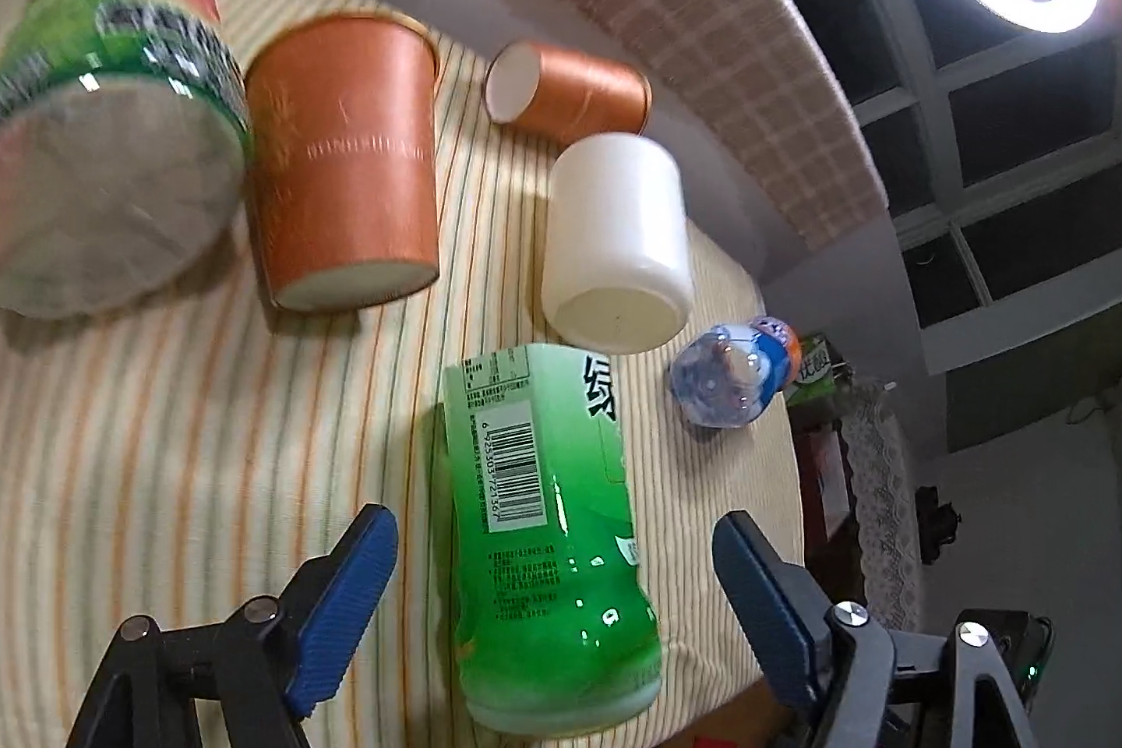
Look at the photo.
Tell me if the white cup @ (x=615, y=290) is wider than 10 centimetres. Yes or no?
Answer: No.
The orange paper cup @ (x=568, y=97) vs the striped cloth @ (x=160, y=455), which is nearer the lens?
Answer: The striped cloth.
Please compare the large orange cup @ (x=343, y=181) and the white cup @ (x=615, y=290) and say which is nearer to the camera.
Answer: The large orange cup.
